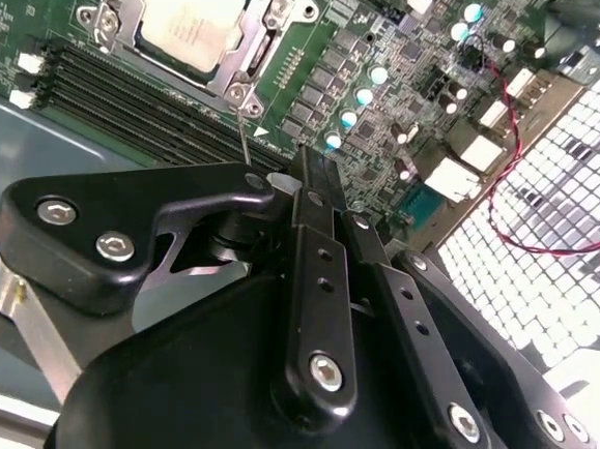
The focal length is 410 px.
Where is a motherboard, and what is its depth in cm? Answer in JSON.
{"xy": [356, 56], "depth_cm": 20.5}
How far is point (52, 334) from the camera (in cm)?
6.6
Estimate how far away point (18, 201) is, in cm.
7.0
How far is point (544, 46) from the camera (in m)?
0.190
